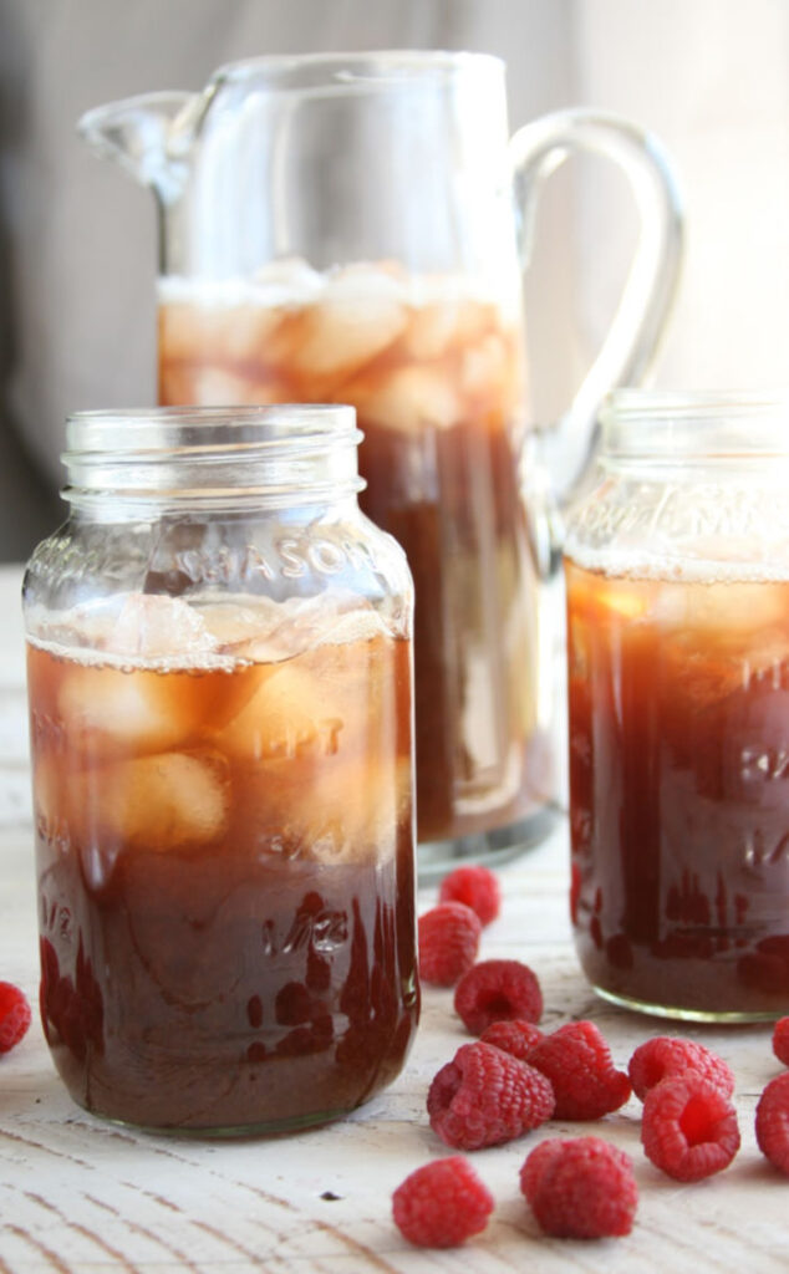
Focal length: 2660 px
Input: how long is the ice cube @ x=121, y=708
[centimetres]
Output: 3.1 centimetres
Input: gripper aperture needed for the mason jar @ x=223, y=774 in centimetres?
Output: 8.6 centimetres
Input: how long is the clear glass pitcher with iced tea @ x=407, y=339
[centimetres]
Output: 23.7 centimetres
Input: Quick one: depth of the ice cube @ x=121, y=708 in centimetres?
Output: 60.2 centimetres
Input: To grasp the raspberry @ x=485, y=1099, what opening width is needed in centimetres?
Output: 2.4 centimetres
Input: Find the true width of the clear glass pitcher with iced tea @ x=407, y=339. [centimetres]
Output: 15.6 centimetres
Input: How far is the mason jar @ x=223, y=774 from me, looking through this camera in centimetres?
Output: 60.0 centimetres
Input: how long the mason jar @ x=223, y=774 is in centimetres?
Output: 16.4 centimetres
